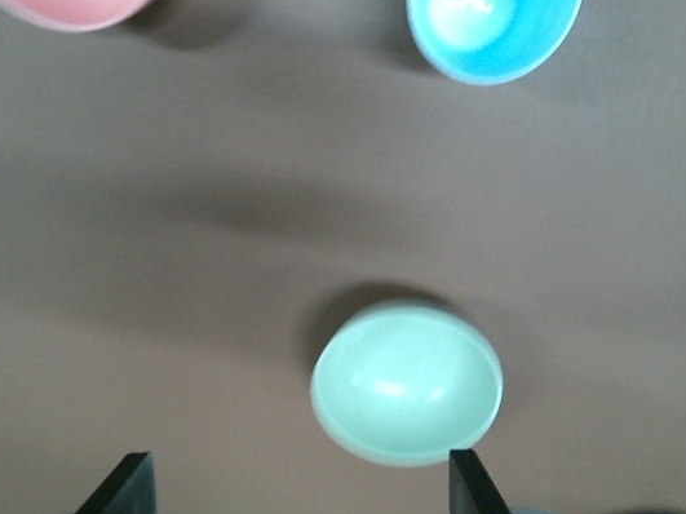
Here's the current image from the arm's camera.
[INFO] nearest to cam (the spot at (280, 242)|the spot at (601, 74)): The spot at (601, 74).
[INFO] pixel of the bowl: (405, 385)
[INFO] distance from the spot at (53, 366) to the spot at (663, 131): 51.2 cm.
